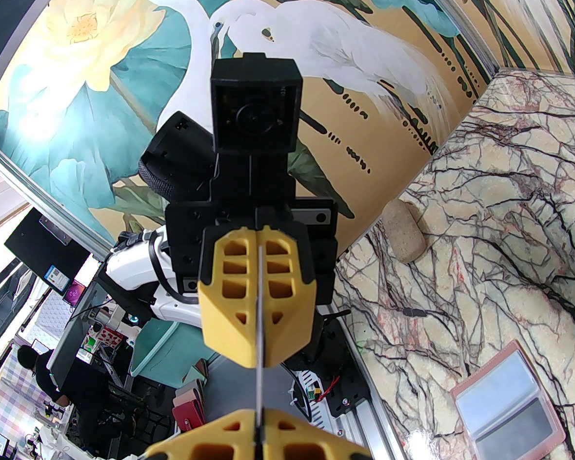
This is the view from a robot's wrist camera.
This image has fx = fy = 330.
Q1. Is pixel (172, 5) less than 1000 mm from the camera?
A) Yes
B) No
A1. A)

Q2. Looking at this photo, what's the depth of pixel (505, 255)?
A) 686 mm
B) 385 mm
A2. B)

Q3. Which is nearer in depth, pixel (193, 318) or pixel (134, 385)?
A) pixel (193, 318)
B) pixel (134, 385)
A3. A)

